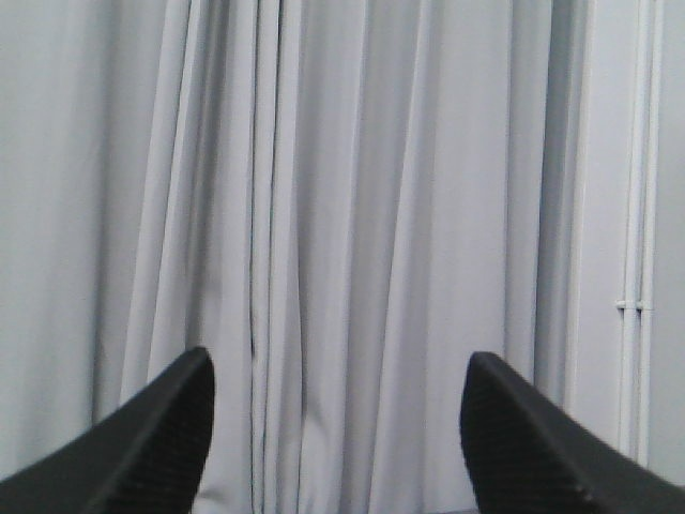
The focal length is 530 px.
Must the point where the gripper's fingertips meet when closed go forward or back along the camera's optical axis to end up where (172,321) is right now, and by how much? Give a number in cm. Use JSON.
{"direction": "forward", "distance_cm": 55.5}

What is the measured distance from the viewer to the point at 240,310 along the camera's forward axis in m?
0.70

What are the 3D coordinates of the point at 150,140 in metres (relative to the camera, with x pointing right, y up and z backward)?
(-0.247, 0.121, -0.680)

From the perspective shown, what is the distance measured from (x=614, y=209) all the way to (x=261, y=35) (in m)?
0.72

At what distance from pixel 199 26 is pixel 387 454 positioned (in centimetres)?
65.7

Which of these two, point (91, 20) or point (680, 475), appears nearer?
point (91, 20)

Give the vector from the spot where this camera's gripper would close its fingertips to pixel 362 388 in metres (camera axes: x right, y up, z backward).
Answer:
(0.029, -0.198, -0.684)

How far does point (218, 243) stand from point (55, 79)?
275 mm

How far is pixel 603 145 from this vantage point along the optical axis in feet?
3.30

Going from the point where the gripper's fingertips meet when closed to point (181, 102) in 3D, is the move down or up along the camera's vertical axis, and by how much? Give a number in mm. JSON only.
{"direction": "up", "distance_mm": 203}

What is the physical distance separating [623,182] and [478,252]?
36.1 centimetres

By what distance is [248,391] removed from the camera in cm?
70.8

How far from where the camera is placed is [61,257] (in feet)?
2.05

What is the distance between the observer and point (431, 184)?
874 mm

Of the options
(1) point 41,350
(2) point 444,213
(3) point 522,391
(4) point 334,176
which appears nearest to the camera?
(3) point 522,391

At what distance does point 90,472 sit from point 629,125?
44.80 inches

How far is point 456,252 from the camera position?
2.897 ft

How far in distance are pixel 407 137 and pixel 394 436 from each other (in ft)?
1.50

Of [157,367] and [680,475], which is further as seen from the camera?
[680,475]

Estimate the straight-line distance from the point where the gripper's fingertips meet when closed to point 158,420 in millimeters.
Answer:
45

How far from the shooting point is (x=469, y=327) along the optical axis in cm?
87.9

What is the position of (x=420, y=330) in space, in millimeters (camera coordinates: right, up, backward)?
(124, -153, -849)

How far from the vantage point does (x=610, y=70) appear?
101.4cm

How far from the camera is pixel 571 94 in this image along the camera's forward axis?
993 mm

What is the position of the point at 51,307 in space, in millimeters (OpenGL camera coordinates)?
(-340, -85, -621)

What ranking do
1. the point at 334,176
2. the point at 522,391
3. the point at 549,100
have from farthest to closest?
the point at 549,100 > the point at 334,176 > the point at 522,391
